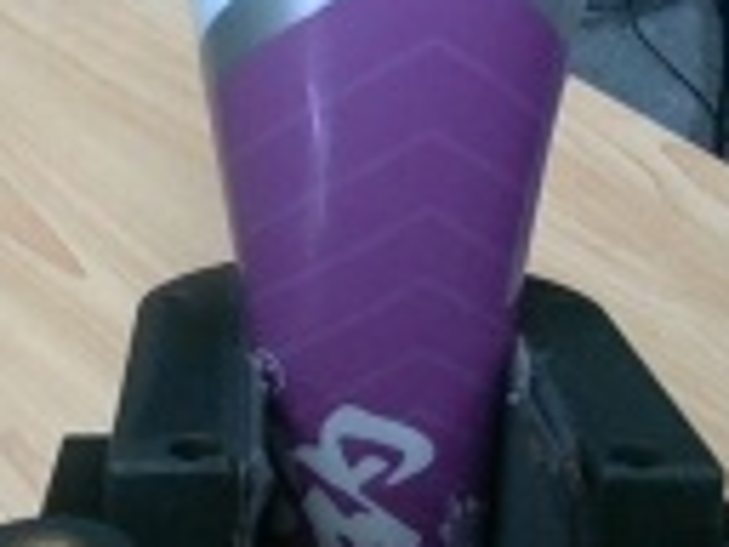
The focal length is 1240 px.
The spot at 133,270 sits 379 mm from the camera.
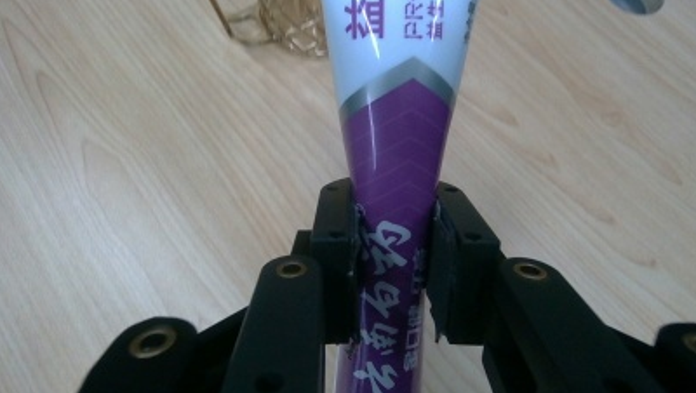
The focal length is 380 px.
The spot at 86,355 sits 188 mm from the camera.
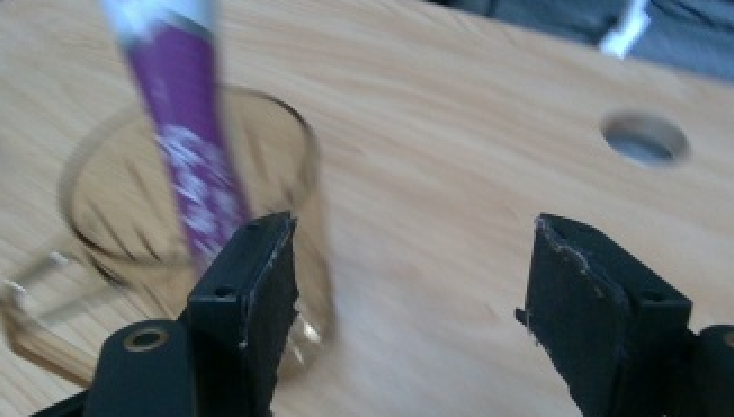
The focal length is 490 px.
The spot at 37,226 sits 273 mm from the camera.
